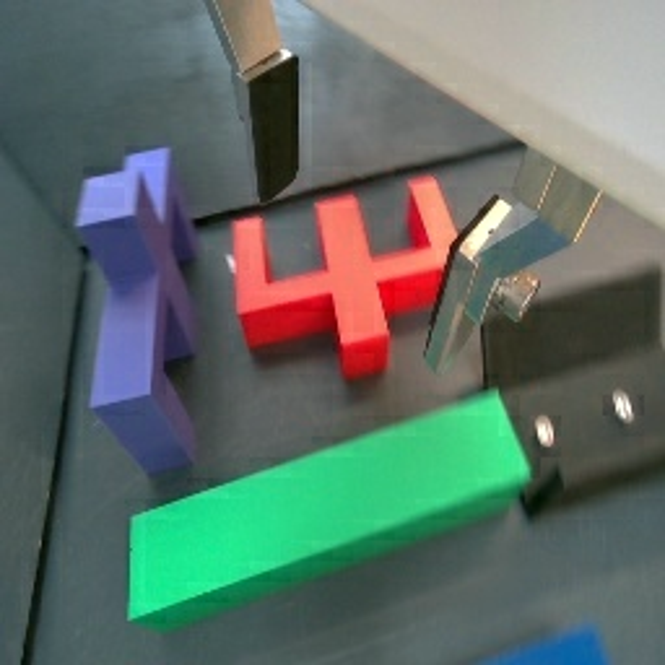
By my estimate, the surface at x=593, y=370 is 257 millimeters from the camera.
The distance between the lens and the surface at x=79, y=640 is 213 millimeters.
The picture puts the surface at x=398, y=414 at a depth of 259 millimeters.
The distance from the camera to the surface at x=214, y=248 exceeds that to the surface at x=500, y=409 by 118 millimeters.
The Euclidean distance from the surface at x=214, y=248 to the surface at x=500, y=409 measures 235 millimeters.
